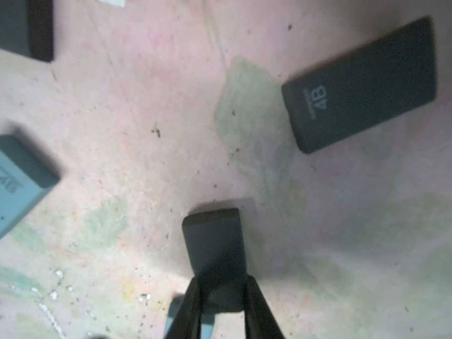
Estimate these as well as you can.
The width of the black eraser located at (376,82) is 1.0 inches.
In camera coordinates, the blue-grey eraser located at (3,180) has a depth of 2.9 inches.
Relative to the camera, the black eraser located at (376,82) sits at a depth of 2.5 inches.
